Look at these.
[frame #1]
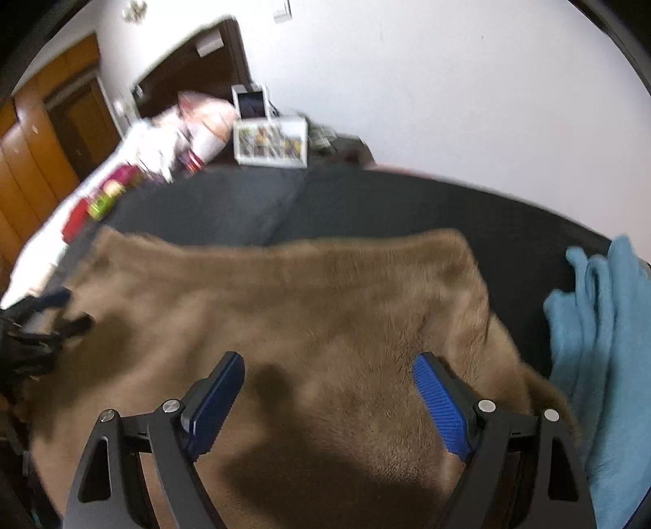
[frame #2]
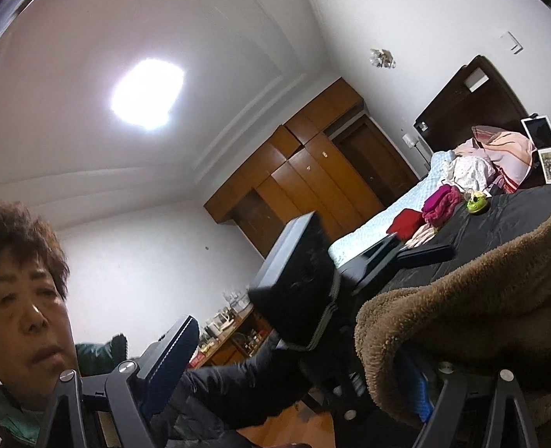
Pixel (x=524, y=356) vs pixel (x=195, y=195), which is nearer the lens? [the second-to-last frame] pixel (x=524, y=356)
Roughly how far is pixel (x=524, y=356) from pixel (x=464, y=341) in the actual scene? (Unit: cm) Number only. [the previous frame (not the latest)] 7.1
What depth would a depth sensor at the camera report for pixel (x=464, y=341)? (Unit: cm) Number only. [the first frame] 11.9
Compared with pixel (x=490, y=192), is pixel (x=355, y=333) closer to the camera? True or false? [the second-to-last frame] true
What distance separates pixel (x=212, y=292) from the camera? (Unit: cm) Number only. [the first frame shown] 17.9
